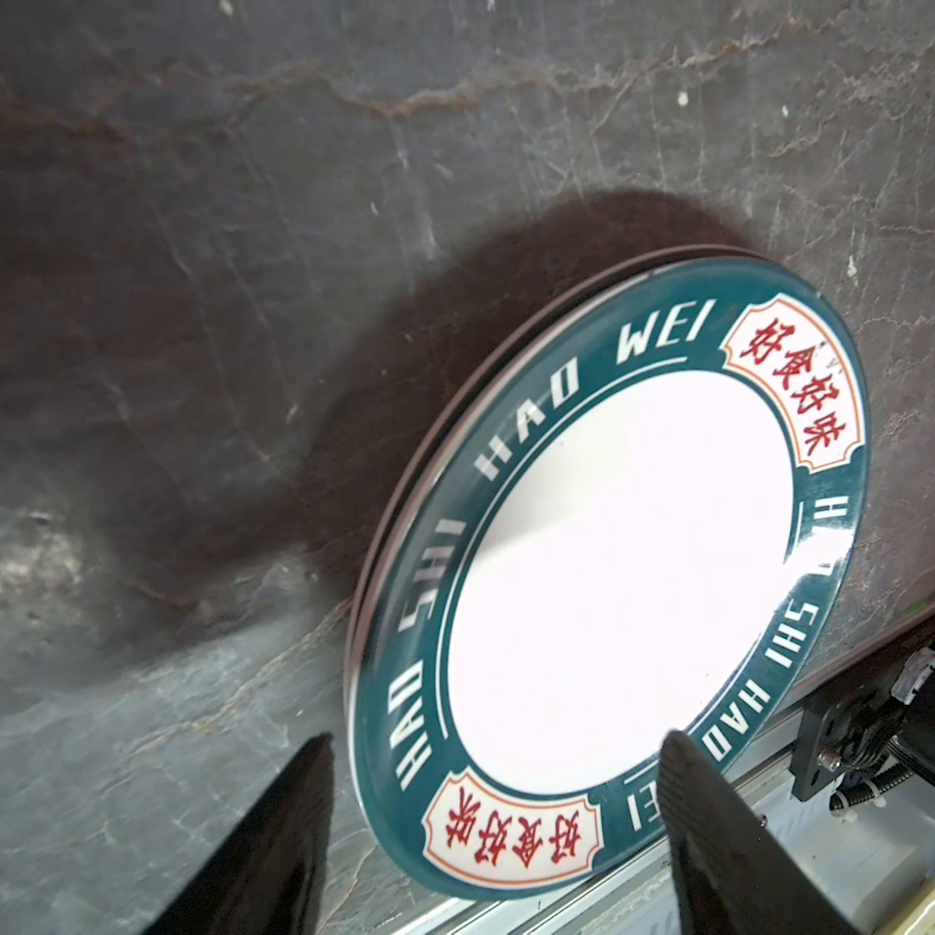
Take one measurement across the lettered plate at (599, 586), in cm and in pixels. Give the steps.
True size ~ 16.5 cm
Opposite edges: (415, 877), (786, 270)
Size in the image = sqrt((786 - 415)**2 + (877 - 270)**2) = 711 px
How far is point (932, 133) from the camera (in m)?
0.18
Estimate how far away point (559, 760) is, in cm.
16.5
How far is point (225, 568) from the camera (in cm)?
11.0
